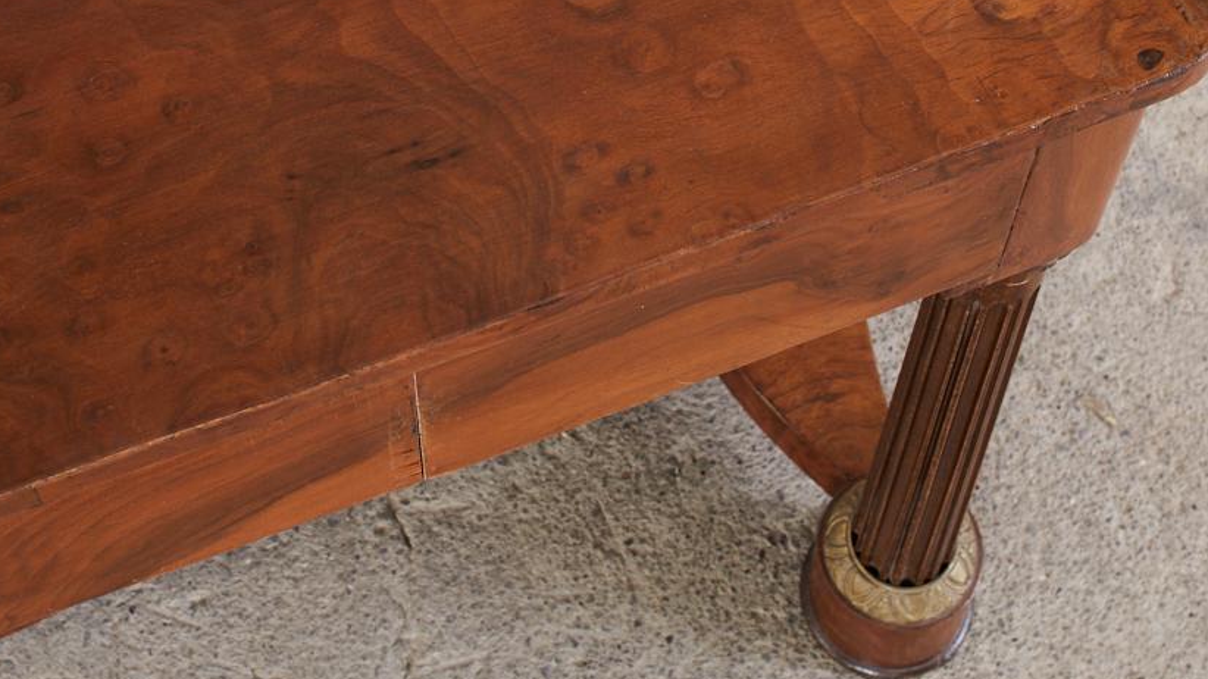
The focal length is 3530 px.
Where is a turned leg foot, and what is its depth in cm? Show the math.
Position in the image: (919, 491)
Edge pixels: (863, 669), (989, 284)
Apparent span = sqrt((989 - 863)^2 + (669 - 284)^2) = 405 px
Actual span: about 24.0 cm
Depth = focal length * actual span / apparent span = 3530 * 24.0 / 405 = 209.2 cm
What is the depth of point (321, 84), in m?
1.753
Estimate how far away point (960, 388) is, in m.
1.972
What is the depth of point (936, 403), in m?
1.988
